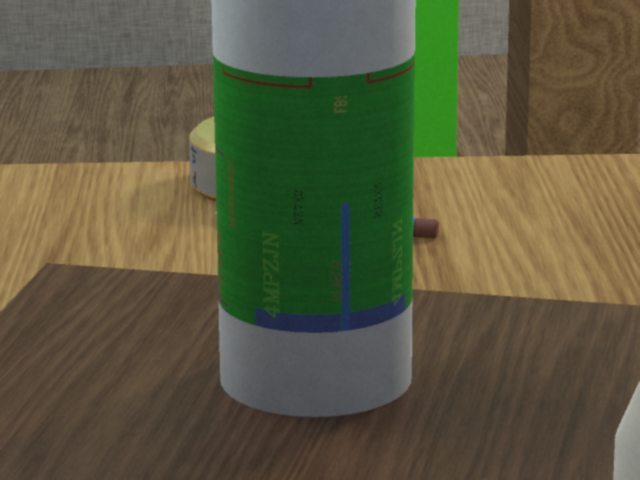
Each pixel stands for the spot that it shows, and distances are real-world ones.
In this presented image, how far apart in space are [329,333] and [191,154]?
12.62 inches

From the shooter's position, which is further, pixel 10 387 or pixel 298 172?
pixel 10 387

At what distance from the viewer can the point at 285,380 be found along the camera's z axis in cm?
94.3

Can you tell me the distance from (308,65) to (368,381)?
0.487 ft

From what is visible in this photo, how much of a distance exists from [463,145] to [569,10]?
3.473 feet

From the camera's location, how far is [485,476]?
0.89 meters

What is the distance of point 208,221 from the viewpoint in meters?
1.19

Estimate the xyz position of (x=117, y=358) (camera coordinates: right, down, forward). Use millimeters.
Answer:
(-95, 56, 1010)

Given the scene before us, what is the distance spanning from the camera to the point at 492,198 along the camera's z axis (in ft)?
4.03

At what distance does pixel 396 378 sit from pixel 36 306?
8.28 inches

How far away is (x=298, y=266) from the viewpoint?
3.030 feet

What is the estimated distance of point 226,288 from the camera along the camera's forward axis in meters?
0.95

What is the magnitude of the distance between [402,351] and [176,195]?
1.012 ft

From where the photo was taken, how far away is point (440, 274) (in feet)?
3.65

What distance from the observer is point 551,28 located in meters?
2.43

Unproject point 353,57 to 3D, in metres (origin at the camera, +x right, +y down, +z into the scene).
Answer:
(0.014, -0.076, 0.895)

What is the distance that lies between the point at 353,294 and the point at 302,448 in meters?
0.07

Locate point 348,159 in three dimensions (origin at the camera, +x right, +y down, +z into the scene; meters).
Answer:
(0.012, -0.034, 0.909)

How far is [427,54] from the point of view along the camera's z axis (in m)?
1.94
